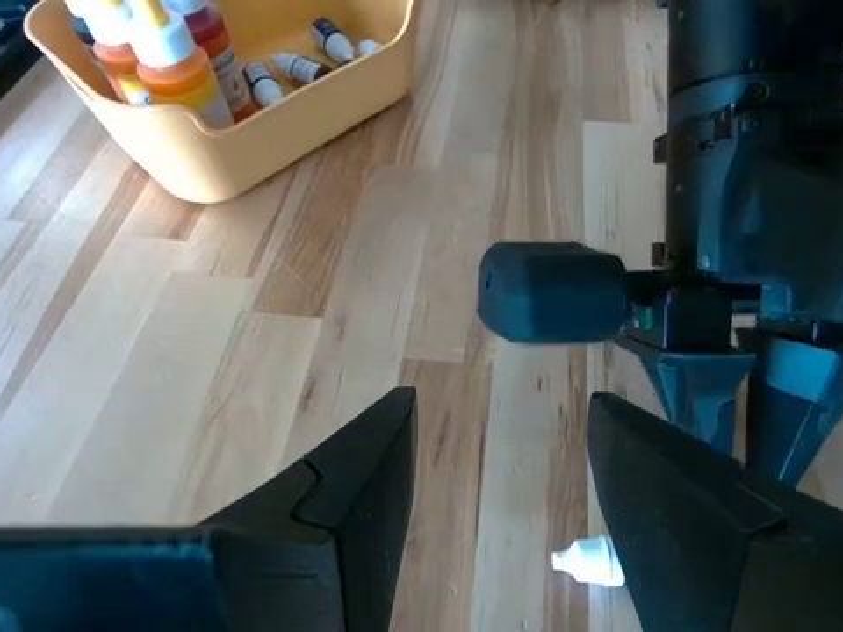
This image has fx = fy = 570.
The up/down offset of the bottle at pixel x=174, y=69 from the tool axis, in the gripper frame, is 0.077 metres up.
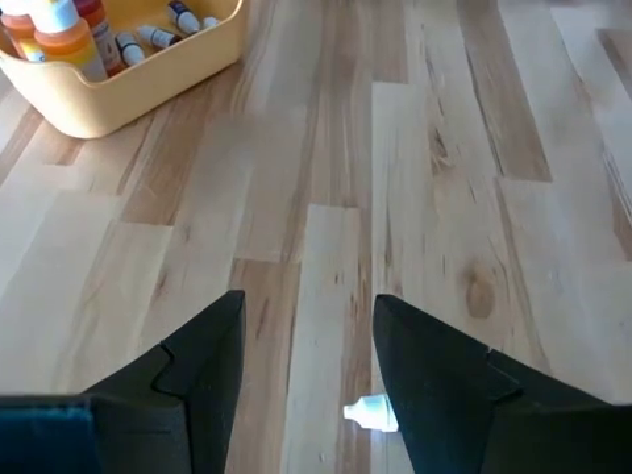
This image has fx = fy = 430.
The up/down offset of the bottle at pixel x=63, y=34 from the tool axis, in the gripper frame, is 0.087 metres up.
